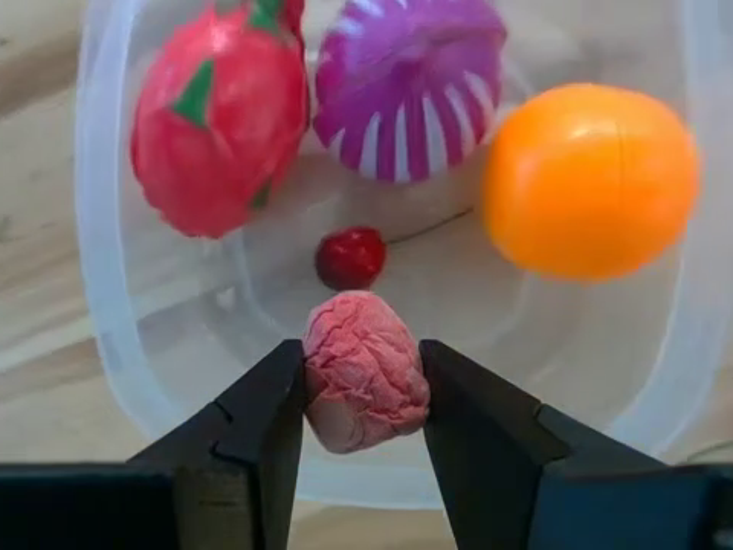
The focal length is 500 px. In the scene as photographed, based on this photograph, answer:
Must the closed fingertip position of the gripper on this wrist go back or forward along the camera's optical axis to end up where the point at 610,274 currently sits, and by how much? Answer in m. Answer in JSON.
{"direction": "forward", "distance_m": 0.024}

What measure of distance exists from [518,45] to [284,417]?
14.9 cm

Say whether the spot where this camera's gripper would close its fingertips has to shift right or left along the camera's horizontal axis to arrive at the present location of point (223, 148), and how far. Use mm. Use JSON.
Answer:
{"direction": "left", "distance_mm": 37}

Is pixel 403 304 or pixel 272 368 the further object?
pixel 403 304

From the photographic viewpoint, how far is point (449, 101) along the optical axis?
0.123 m

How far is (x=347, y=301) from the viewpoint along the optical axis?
100mm

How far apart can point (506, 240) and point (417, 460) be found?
0.094 m

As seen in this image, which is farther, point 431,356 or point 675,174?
point 675,174

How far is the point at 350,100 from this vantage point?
124 mm

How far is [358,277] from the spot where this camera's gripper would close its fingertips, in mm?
48

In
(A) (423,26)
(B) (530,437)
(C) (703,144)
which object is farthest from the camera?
(C) (703,144)

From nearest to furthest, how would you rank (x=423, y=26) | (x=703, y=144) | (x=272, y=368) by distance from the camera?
1. (x=272, y=368)
2. (x=423, y=26)
3. (x=703, y=144)

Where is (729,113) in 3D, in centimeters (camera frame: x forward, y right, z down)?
(17.0, 11.7, -5.2)

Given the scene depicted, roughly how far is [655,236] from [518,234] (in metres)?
0.031

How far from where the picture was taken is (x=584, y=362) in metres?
0.181

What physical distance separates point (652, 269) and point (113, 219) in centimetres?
19.2

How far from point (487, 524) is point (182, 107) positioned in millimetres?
110

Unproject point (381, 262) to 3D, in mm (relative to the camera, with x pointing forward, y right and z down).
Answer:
(154, 4, -4)

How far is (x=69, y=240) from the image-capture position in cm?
17.8

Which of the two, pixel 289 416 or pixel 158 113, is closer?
pixel 289 416

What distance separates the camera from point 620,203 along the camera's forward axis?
0.400 feet

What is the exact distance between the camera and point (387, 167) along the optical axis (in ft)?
0.432

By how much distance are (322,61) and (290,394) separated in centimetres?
8.9

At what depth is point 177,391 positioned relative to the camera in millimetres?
184

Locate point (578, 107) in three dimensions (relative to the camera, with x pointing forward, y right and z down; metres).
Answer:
(0.125, 0.051, -0.041)

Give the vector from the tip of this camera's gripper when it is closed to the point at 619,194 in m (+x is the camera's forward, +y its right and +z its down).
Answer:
(0.012, 0.059, -0.039)

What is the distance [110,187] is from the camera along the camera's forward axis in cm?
17.5
